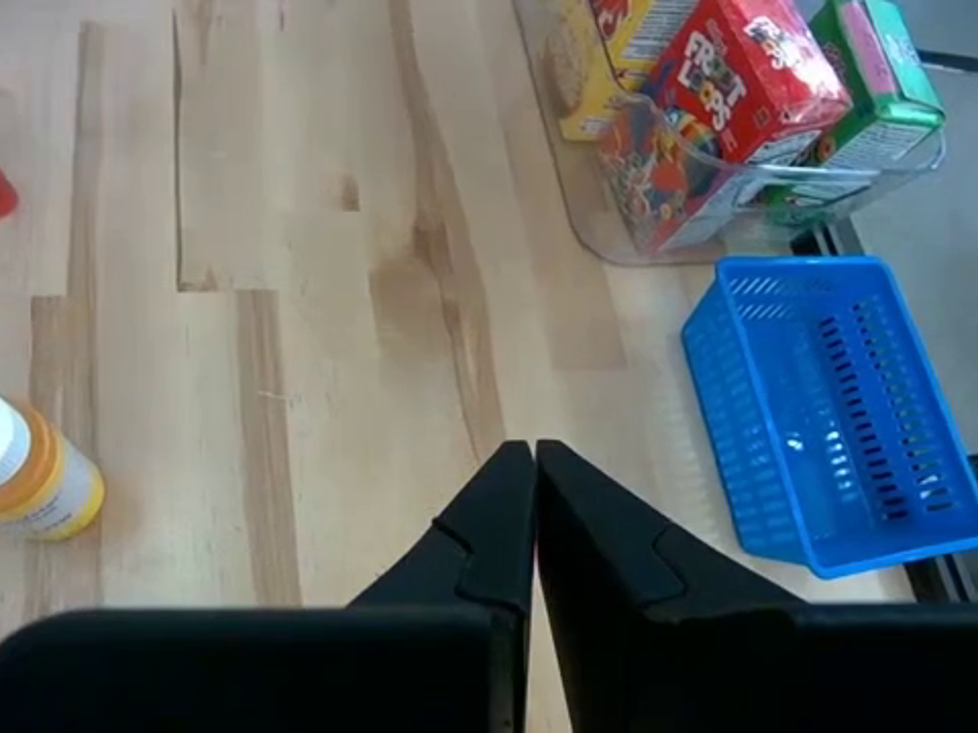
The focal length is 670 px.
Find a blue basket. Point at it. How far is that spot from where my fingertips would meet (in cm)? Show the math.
Where the fingertips would meet: at (547, 476), depth ~ 10.9 cm
Blue basket: at (856, 499), depth ~ 36.2 cm
Forward = object depth - fingertip depth = 36.2 - 10.9 = 25.3 cm
Right of the fingertips ~ 19.4 cm
Down from the fingertips ~ 5.7 cm
Total distance = sqrt(forward**2 + right**2 + down**2) = sqrt(25.3**2 + 19.4**2 + 5.7**2) = 32.4 cm
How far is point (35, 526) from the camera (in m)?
0.219
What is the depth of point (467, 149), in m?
0.379
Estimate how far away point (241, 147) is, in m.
0.337
